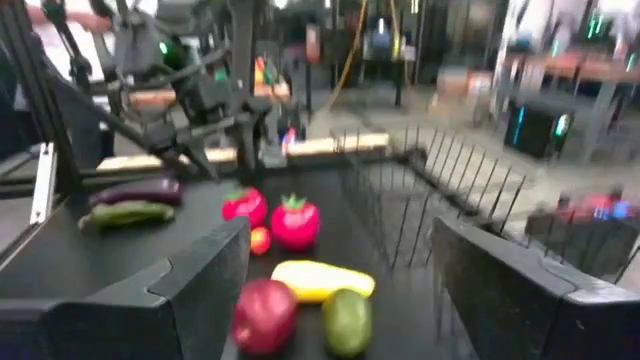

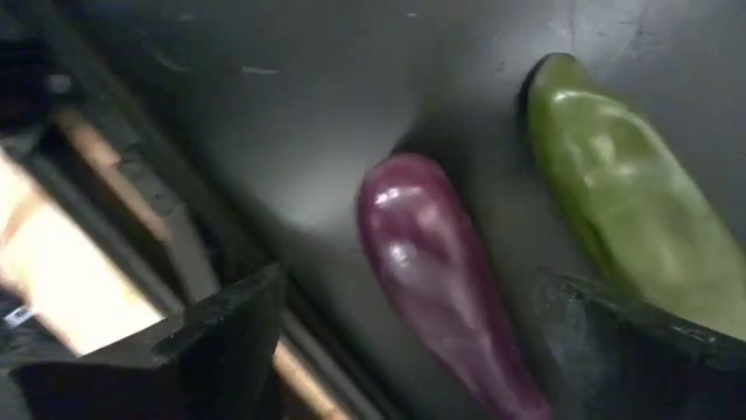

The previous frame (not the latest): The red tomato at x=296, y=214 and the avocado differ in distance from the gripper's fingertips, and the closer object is the avocado.
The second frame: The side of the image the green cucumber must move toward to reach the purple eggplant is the left.
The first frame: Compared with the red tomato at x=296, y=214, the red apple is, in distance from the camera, closer.
